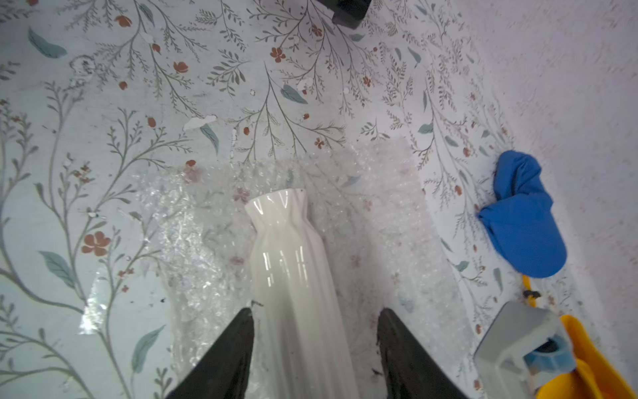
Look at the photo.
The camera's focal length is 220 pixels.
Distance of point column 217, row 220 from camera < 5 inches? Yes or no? no
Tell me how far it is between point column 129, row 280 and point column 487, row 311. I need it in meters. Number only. 0.402
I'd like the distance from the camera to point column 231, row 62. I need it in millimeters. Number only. 236
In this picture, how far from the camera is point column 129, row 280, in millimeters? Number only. 162
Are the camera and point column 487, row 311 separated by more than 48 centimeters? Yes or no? no
